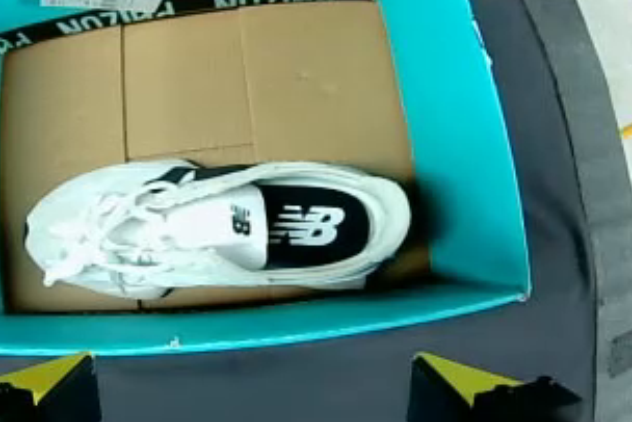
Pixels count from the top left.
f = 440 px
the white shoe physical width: 3.0 inches
